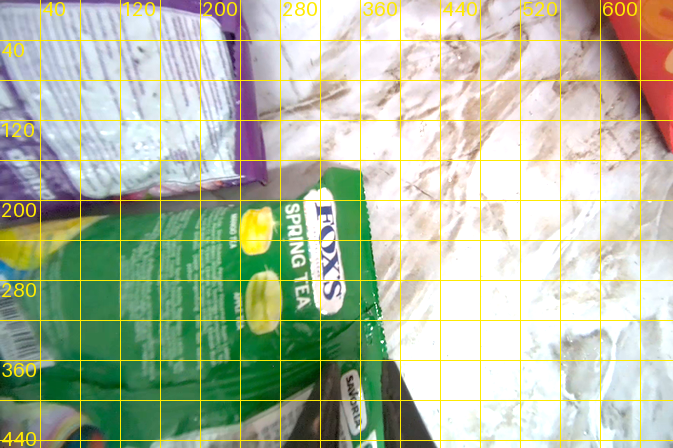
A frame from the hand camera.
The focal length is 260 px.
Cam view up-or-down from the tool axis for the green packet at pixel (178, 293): up
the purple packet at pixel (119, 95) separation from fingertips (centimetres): 12.2
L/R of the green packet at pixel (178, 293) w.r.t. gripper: left
